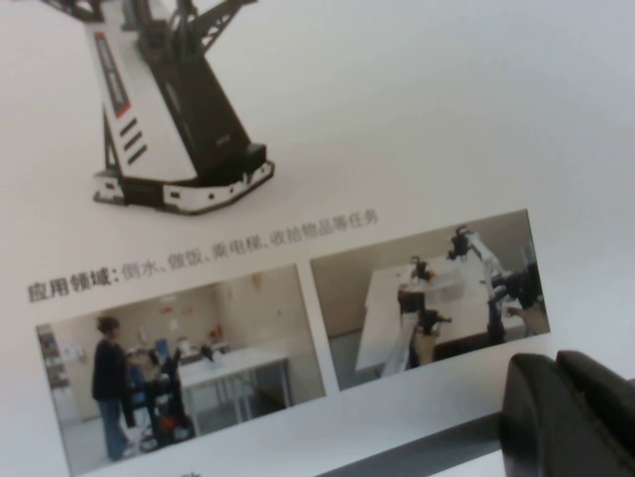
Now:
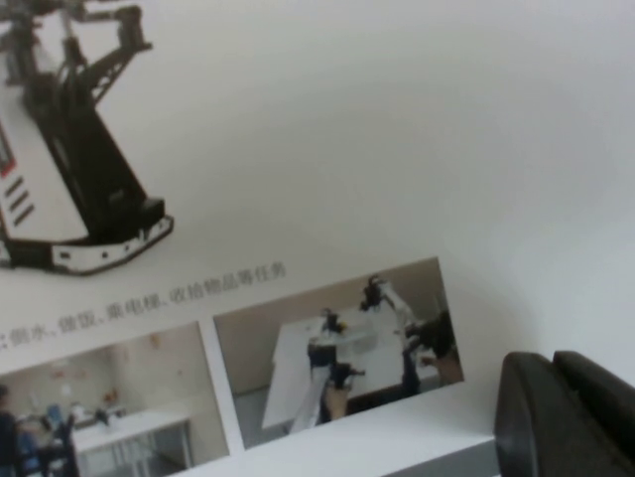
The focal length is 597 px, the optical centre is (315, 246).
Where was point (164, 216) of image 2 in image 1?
[265, 161]
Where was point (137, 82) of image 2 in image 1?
[241, 27]
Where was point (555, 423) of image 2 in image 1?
on the gripper
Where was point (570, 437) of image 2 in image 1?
on the gripper
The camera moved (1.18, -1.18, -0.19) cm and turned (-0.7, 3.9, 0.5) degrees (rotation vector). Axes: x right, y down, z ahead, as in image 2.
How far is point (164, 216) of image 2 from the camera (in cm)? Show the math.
Match in image 1: (265, 161)
Lens distortion: small
Corrected for the turn = (265, 161) rotated by (0.7, -3.9, -0.5) degrees = (223, 153)
Parallax in y = 153 - 216 = -63 px
Pixels from centre = 153 - 246 = -93 px
Depth = (focal length · move down - pixels from centre · move ahead) / parallax = (597 · (-1.18) - (-93) · (-0.19)) / (-63) = (-704.46 - 17.67) / (-63) = -722.13 / (-63) = 11.5 cm
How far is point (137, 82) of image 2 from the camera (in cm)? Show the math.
Match in image 1: (241, 27)
Lens distortion: small
Corrected for the turn = (241, 27) rotated by (0.7, -3.9, -0.5) degrees = (197, 17)
Parallax in y = 17 - 82 = -65 px
Pixels from centre = 17 - 246 = -229 px
Depth = (focal length · move down - pixels from centre · move ahead) / parallax = (597 · (-1.18) - (-229) · (-0.19)) / (-65) = (-704.46 - 43.51) / (-65) = -747.97 / (-65) = 11.5 cm
